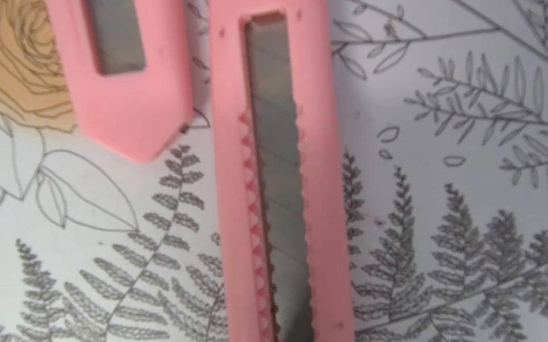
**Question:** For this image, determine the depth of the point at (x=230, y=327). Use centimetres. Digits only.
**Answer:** 7.9

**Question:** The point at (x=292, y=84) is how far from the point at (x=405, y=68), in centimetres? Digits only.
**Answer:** 2.8

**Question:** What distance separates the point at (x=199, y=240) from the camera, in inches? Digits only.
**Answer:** 3.6

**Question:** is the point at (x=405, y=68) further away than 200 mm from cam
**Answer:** No

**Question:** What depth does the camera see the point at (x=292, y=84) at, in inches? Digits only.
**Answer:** 3.3

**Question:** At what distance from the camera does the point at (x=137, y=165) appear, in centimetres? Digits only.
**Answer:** 9.2

